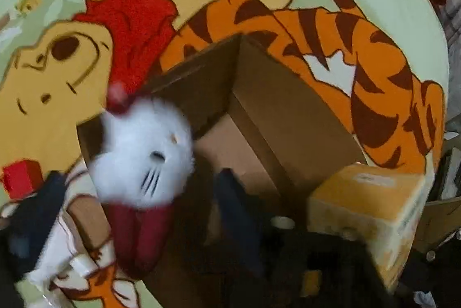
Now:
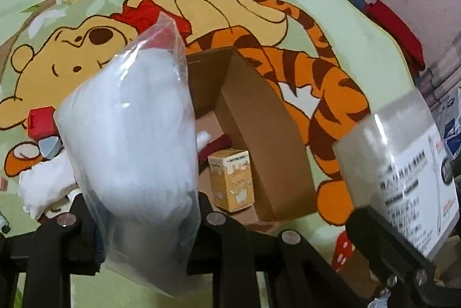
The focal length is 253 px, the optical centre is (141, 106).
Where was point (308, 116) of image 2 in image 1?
[347, 93]
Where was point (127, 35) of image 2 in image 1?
[97, 38]
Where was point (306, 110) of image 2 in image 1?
[343, 86]
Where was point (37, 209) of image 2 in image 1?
[41, 283]
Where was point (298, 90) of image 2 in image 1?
[329, 61]
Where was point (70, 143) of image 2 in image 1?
moved
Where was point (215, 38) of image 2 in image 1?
[211, 15]
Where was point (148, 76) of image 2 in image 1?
moved
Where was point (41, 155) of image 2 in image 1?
hidden
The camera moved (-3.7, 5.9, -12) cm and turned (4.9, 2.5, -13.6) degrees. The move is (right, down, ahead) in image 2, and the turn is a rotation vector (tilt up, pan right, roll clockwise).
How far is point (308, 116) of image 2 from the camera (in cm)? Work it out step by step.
Same point in image 1: (347, 93)
Lens distortion: too large to triangulate
Depth ≈ 41.7 cm
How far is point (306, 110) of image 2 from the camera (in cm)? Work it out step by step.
Same point in image 1: (343, 86)
Lens distortion: too large to triangulate
Depth ≈ 42.4 cm
